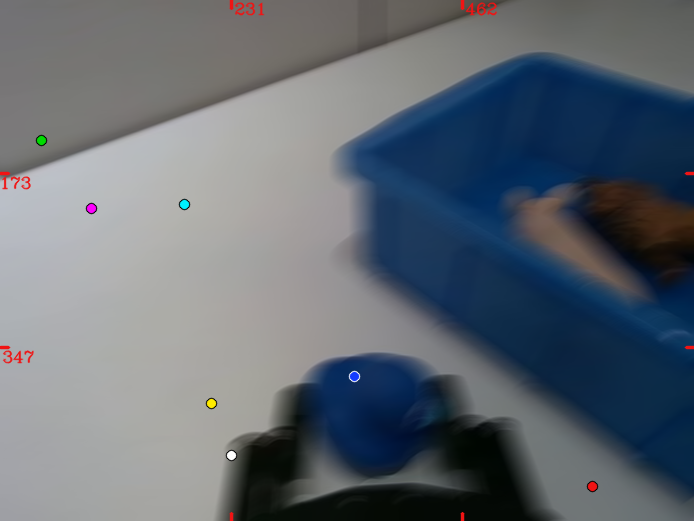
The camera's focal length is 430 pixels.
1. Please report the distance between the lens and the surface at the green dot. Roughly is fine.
13 in
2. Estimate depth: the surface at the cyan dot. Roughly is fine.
11 in
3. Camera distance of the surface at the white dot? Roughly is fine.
7 in
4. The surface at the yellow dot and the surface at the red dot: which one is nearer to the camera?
the surface at the red dot
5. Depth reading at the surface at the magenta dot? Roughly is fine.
11 in
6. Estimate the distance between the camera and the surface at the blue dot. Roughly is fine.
7 in
